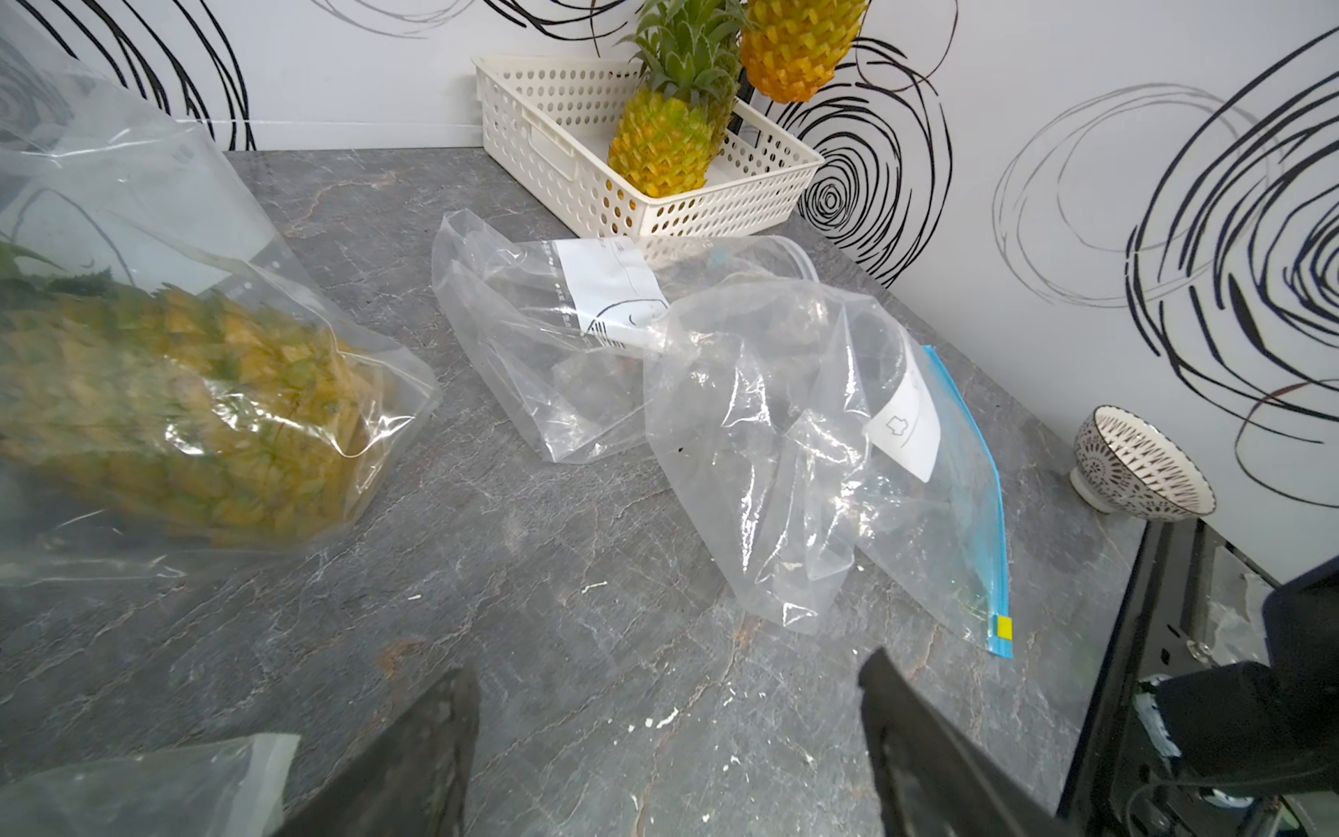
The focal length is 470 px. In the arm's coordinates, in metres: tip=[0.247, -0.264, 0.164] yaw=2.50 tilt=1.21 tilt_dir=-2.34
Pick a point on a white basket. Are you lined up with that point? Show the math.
White basket: pixel (555, 137)
Where the gripper would land if lowered vertically: (550, 783)
Offset right in the picture ≈ -0.076 m
Offset up in the picture ≈ 0.428 m
Picture right, in the arm's axes = (cos(yaw), sin(yaw)) = (cos(2.50), sin(2.50)) = (-0.801, 0.598)
Picture up, in the arm's axes = (-sin(yaw), cos(yaw)) = (-0.598, -0.801)
Move = offset right · picture right + offset up · picture up = -0.076 · (-0.801, 0.598) + 0.428 · (-0.598, -0.801) = (-0.195, -0.388) m
New position = tip + move = (0.247, -0.264) + (-0.195, -0.388) = (0.052, -0.652) m
Distance to move = √((-0.195)² + (-0.388)²) = 0.434 m
Lined up (within 0.02 m)? 0.434 ≥ 0.02, so no
